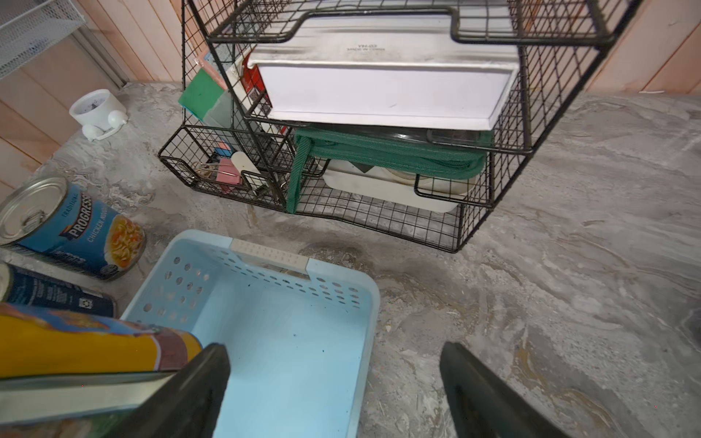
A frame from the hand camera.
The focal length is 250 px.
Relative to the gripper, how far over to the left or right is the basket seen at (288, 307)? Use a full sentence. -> The lateral move that lines the hand up with the basket seen at (288, 307) is 5.8 cm to the left.
